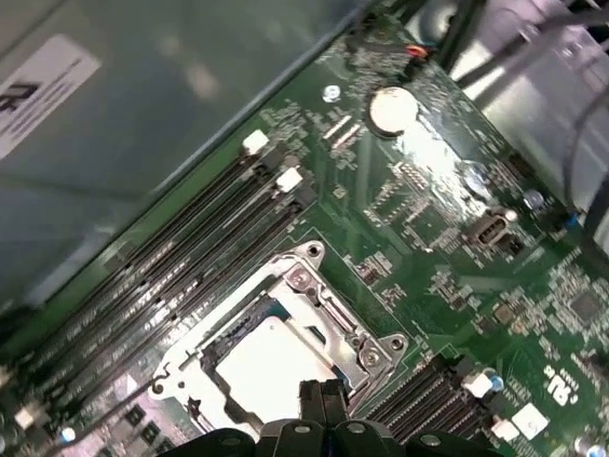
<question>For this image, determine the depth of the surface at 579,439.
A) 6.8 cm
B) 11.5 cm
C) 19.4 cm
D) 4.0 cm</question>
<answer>C</answer>
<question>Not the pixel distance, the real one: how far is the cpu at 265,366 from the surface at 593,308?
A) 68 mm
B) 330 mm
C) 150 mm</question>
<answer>C</answer>
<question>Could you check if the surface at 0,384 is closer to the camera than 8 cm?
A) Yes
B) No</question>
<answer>B</answer>
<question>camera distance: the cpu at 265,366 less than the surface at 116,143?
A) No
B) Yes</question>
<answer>A</answer>
